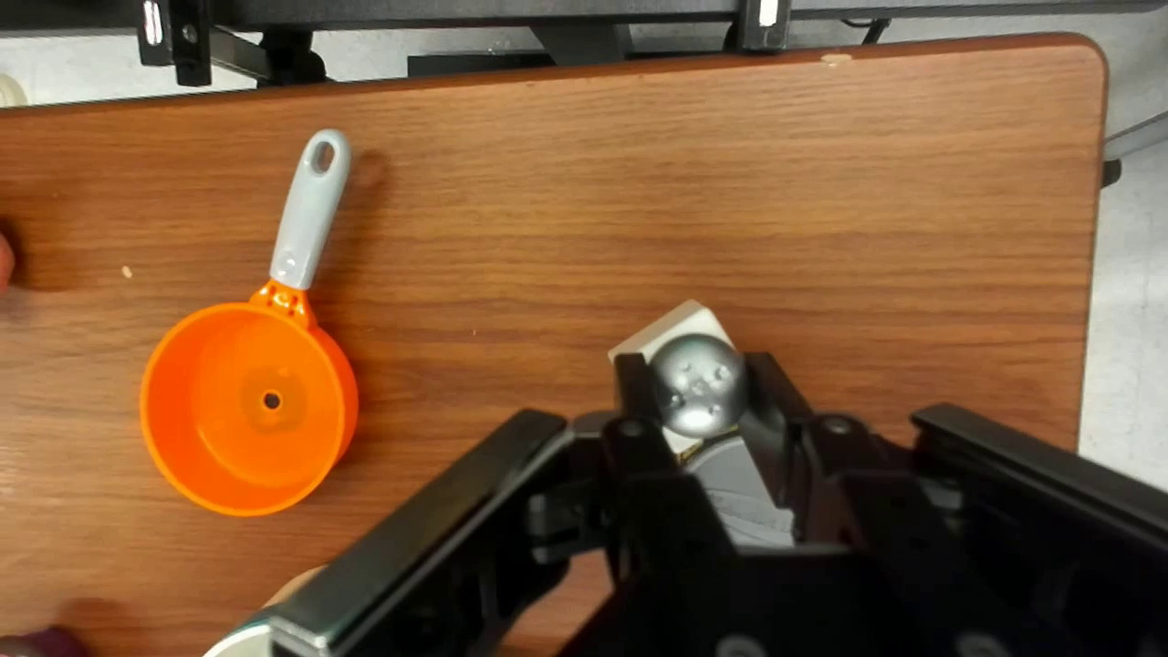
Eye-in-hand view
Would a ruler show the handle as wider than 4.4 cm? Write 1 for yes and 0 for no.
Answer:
0
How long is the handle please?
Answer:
6.5 cm
